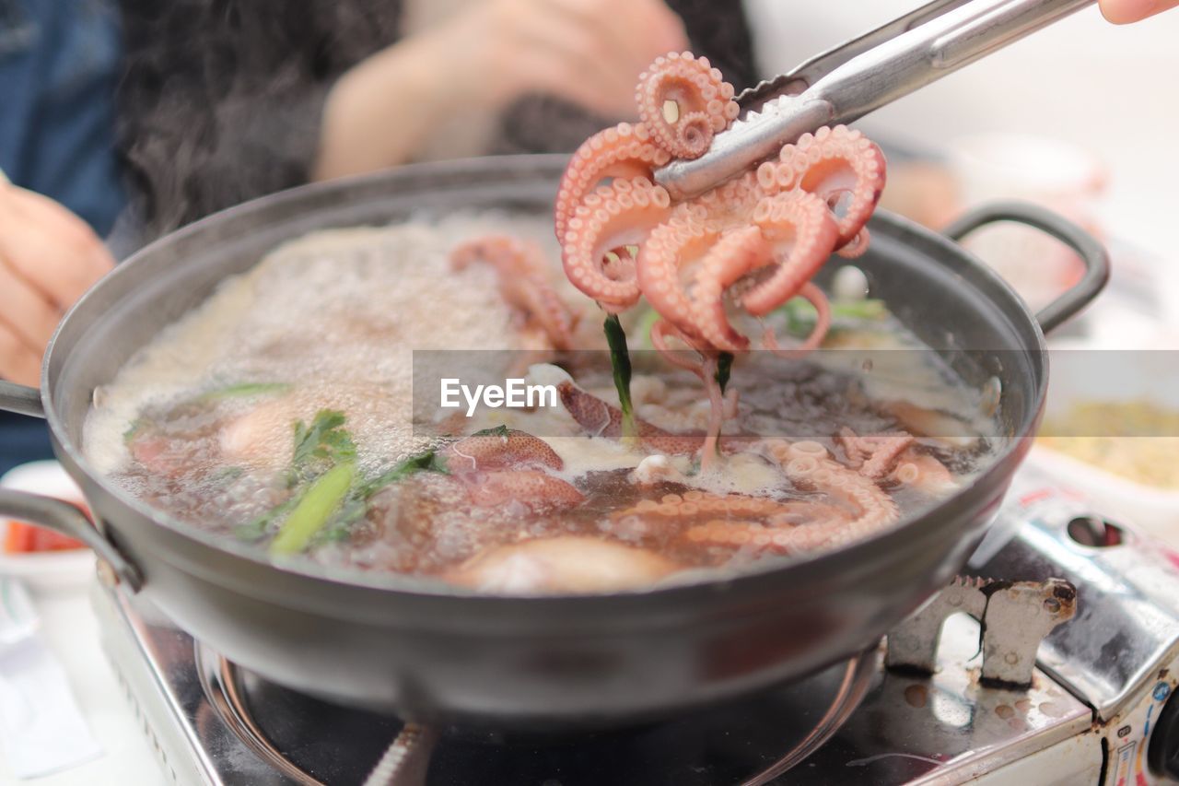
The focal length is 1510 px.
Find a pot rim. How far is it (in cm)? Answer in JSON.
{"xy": [535, 601], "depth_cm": 45.4}
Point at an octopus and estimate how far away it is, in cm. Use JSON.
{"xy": [714, 226], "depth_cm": 57.4}
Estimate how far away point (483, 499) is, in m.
0.559
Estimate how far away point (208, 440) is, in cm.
61.7
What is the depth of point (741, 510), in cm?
55.9
